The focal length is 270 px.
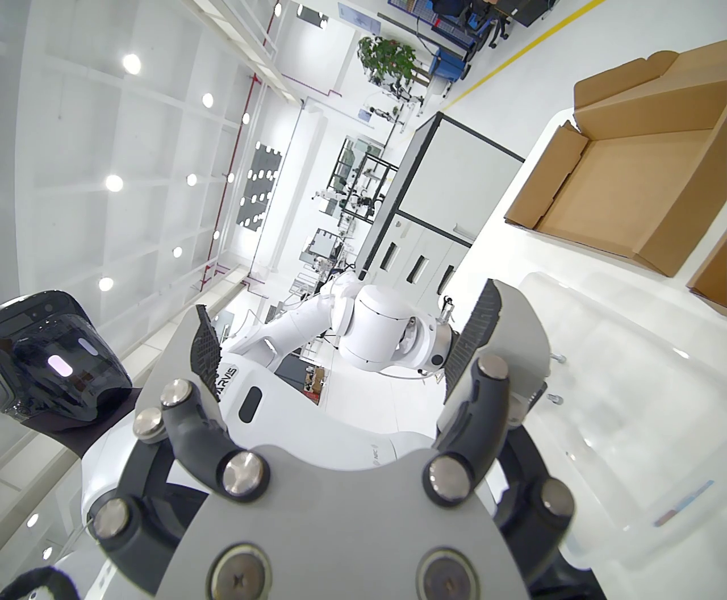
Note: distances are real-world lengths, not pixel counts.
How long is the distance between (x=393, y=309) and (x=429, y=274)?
0.954 meters

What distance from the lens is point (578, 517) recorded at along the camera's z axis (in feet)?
0.975

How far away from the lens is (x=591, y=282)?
1.319ft

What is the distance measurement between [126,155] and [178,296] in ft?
9.316

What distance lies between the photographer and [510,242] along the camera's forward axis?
64.2cm

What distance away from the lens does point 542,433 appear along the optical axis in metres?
0.387

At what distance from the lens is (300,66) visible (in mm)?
5035

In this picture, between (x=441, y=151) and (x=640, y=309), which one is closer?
(x=640, y=309)

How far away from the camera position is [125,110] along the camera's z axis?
2.932 metres

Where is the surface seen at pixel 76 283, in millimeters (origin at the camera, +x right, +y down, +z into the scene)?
(-3386, -142, 3238)

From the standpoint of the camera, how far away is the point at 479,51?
418.6cm

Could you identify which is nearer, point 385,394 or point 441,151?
point 441,151

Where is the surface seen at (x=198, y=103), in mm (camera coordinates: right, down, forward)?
(-2281, -2856, 3918)

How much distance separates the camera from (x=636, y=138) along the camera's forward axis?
1.323ft

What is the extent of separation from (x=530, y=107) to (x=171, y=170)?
457.3 centimetres

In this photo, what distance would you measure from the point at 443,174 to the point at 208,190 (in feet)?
17.128
